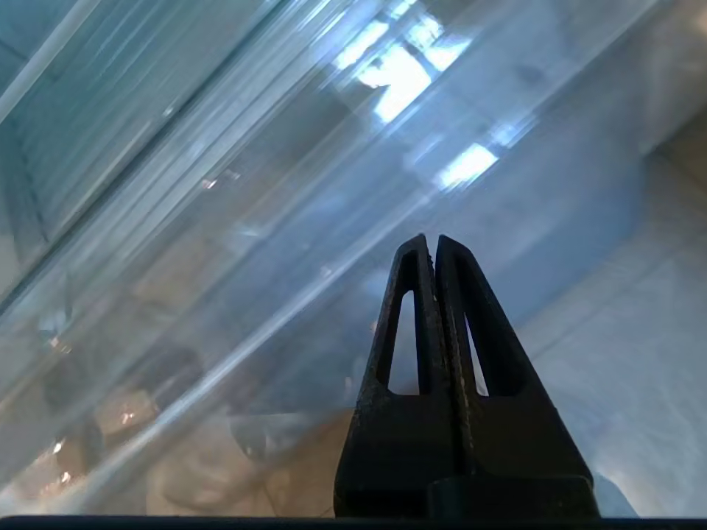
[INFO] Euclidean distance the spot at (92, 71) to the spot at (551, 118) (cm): 40
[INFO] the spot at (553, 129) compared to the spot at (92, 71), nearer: spot at (92, 71)
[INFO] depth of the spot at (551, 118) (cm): 47
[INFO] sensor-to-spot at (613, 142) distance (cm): 59
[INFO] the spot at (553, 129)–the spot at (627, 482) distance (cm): 67
